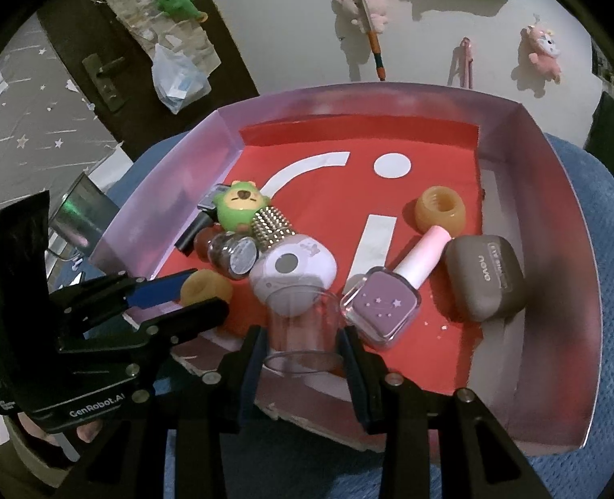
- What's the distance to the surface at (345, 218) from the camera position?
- ~18.0 centimeters
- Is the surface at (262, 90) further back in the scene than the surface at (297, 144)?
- yep
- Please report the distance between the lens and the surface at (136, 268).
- ~19.7 centimeters
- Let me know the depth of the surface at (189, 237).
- ~20.3 centimeters
